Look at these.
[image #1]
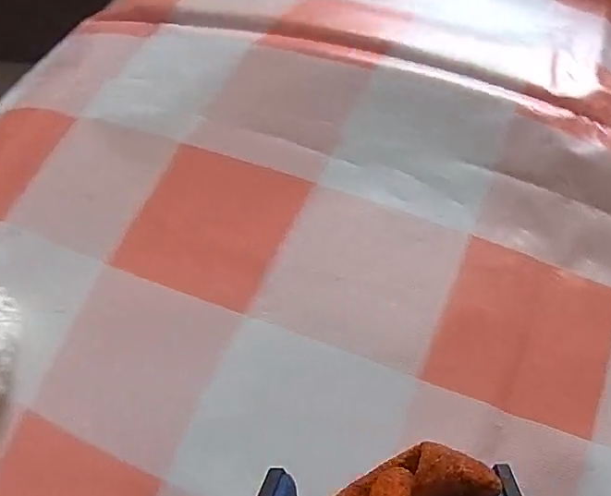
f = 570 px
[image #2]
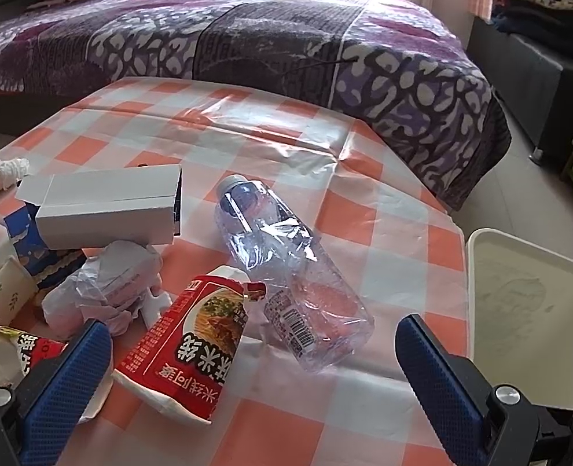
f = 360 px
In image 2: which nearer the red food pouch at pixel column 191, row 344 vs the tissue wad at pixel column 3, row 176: the red food pouch
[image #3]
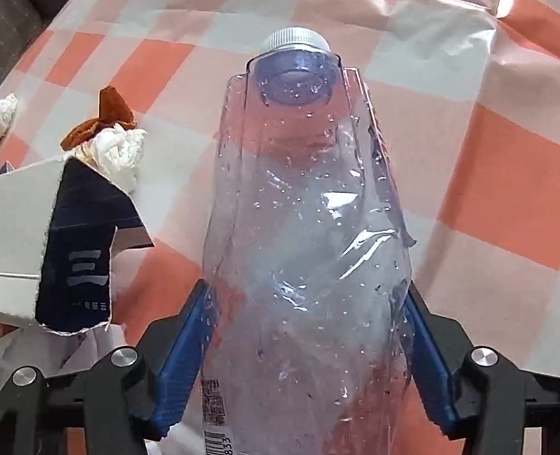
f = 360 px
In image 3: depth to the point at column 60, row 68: 26 centimeters
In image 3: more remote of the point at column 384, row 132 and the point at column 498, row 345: the point at column 384, row 132
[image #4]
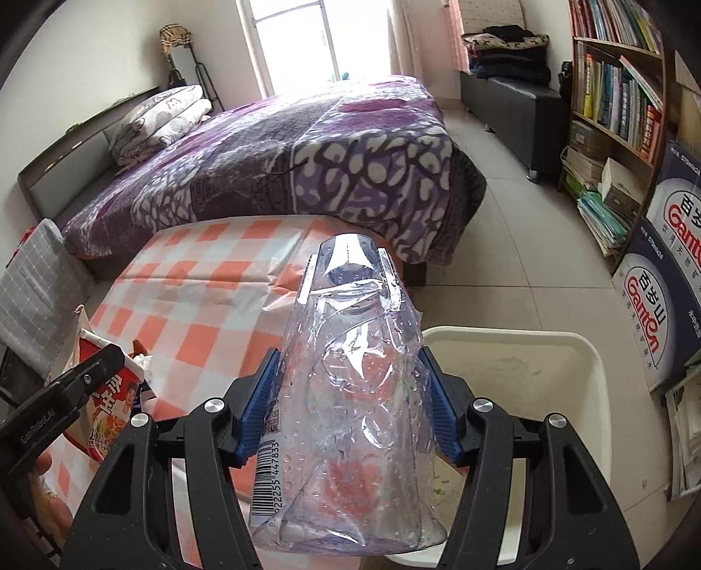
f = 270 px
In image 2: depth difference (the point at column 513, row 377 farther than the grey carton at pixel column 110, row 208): 21 centimeters
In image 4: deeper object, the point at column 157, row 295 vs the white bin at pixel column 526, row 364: the point at column 157, row 295
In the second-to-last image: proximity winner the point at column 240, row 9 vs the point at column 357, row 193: the point at column 357, row 193
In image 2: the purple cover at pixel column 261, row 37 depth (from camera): 56 centimeters
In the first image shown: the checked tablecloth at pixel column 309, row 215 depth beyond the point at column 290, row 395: 3 centimeters
